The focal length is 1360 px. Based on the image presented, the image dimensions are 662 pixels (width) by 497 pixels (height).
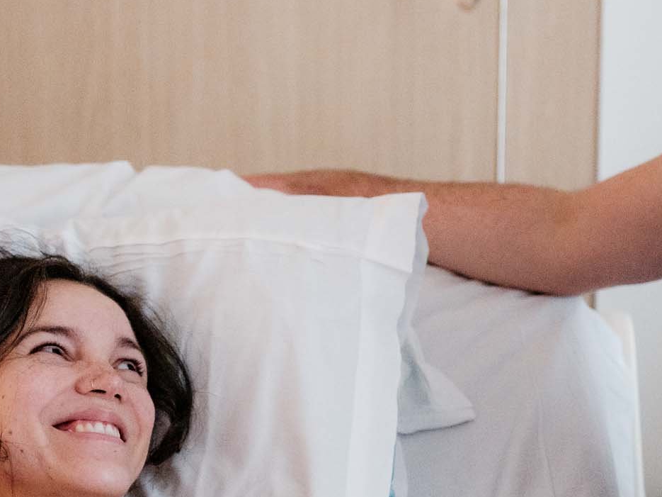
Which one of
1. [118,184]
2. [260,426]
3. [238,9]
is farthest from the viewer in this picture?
[238,9]

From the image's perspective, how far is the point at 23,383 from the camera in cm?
134

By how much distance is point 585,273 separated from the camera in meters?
1.62

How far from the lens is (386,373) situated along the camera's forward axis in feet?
4.96

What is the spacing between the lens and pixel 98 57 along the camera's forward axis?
8.00 ft

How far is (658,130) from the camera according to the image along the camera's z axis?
7.85ft

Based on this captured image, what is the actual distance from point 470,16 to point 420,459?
1022 millimetres

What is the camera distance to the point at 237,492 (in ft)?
4.75

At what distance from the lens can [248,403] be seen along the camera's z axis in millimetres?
1470

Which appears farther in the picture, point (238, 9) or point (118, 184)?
point (238, 9)

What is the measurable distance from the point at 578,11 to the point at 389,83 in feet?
1.15

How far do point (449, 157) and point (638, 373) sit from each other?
0.51 m

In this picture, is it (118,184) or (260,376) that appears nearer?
(260,376)

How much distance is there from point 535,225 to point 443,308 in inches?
6.1

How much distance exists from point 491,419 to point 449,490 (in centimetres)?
10

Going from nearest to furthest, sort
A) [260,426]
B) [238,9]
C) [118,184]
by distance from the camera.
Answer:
[260,426] < [118,184] < [238,9]

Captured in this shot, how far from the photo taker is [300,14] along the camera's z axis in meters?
2.40

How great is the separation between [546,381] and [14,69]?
1.26 metres

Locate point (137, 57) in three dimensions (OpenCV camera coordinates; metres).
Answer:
(-0.35, -0.34, 2.43)

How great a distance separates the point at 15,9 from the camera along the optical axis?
7.98ft

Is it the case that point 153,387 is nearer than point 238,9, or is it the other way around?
point 153,387

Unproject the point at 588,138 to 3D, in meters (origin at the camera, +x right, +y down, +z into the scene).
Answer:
(0.46, -0.19, 2.40)

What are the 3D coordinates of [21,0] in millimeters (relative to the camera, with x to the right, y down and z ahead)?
(-553, -443, 2431)
